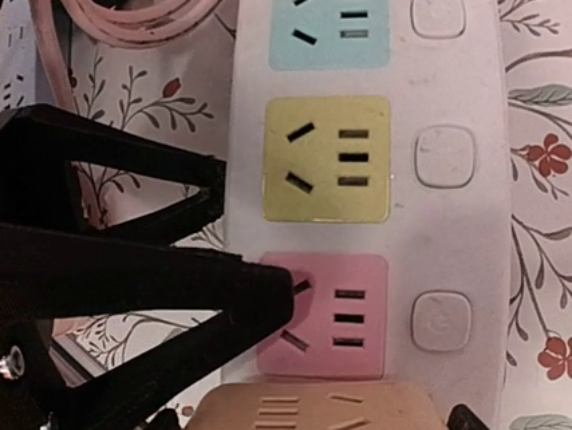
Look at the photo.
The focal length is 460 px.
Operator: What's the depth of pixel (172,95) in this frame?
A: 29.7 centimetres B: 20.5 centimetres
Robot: B
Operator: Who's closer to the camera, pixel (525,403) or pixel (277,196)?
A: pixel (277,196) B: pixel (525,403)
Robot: A
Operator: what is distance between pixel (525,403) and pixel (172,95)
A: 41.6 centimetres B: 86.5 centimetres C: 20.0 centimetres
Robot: C
